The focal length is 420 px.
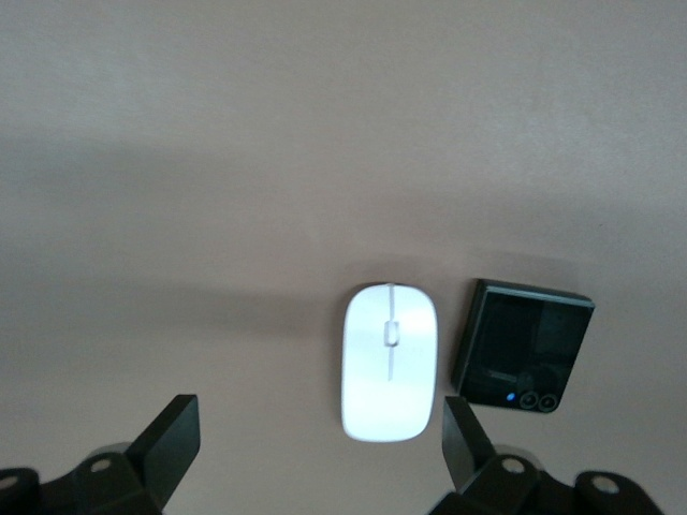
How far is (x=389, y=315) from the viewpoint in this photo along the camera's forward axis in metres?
0.249

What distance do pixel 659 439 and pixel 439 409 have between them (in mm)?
167

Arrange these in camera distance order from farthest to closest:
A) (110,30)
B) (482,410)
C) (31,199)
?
1. (482,410)
2. (31,199)
3. (110,30)

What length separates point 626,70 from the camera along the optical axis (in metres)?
0.236

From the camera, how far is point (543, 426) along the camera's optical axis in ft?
0.968

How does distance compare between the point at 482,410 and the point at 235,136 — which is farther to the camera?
the point at 482,410

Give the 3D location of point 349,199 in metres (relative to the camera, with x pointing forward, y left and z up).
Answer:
(0.249, -0.001, 0.038)

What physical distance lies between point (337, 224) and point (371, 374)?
3.72 inches

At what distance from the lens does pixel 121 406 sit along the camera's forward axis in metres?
0.280

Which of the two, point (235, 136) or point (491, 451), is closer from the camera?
point (491, 451)

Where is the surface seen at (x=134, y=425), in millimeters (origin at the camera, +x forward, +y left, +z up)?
(284, 146, -112)

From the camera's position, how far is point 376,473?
11.84 inches

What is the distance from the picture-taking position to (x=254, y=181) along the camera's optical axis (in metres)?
0.245

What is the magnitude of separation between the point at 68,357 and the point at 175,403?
7.08 inches

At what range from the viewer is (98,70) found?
22.6 cm

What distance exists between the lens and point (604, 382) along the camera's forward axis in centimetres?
28.8

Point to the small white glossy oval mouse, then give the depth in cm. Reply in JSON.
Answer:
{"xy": [389, 359], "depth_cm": 25.3}

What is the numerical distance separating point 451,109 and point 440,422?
0.207 metres
